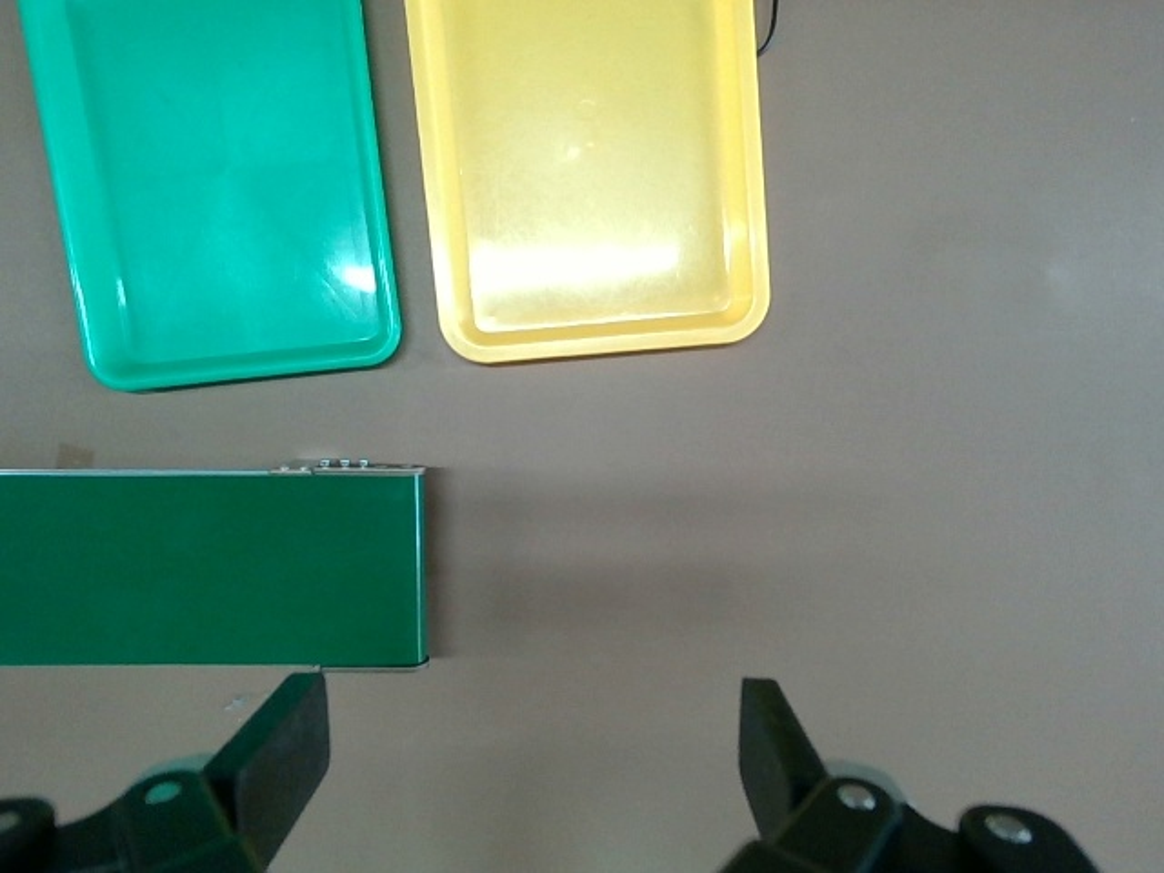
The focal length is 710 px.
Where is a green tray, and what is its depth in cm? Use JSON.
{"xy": [208, 126], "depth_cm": 56.0}
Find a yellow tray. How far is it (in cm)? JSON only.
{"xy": [592, 126], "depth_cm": 56.7}
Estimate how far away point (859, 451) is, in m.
0.60
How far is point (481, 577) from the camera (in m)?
0.61
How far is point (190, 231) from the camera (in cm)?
56.9
